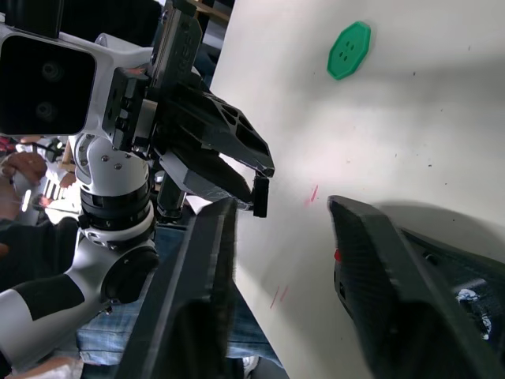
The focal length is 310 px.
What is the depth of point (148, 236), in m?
0.309
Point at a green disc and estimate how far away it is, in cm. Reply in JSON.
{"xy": [347, 49], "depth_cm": 24.8}
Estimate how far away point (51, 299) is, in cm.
27.3
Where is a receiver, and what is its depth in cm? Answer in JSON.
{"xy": [260, 198], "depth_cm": 11.1}
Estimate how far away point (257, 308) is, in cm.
28.8
